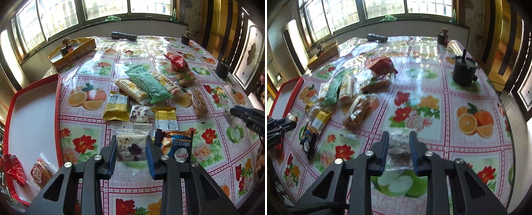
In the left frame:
Operator: What depth would a depth sensor at the camera report for the point at (140, 89)? Reply in plain English.
Robot: It's roughly 217 mm from the lens.
Operator: For the log: distance between the black flashlight at (124, 36) and the point at (140, 89)? Reply in plain English.
Robot: About 467 mm.
Operator: Could you check which is nearer to the camera, the black flashlight at (124, 36) or the green bar at (147, 83)? Reply in plain English.
Robot: The green bar is nearer.
Operator: The blue packet at (177, 145) closer than 80 mm to the lens? (yes/no)
Robot: No.
Operator: Which one is closer to the lens, the point at (167, 146) or the yellow box at (73, 53), in this image? Reply in plain English.
Robot: The point at (167, 146) sits closer.
Operator: Distance of the point at (197, 151) from camera < 300 mm? (yes/no)
Robot: Yes.
